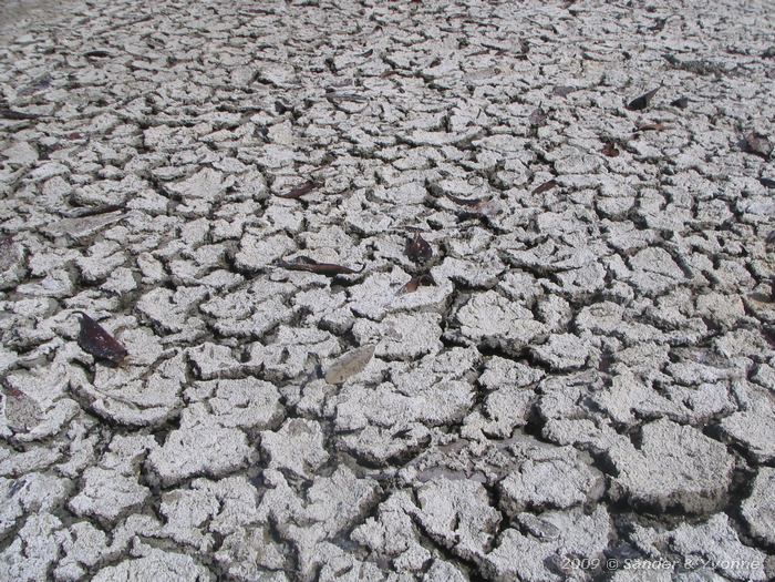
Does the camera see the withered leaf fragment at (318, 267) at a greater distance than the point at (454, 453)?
yes
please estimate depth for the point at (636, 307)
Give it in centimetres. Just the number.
103.4
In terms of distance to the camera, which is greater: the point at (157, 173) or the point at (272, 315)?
point at (157, 173)
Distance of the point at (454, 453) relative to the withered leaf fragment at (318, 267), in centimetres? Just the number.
28.3
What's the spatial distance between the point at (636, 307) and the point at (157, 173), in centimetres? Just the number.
57.7
